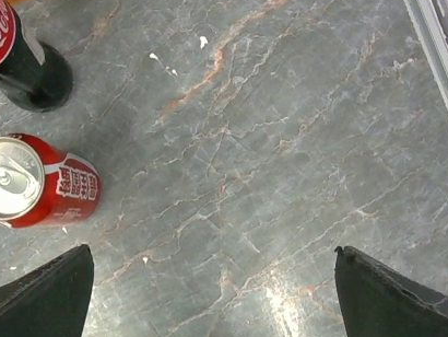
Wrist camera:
The remaining forward travel before the fingers are even with the can is 0.107 m.
The side-to-side move that centers the gripper on the can is 0.122 m to the left.
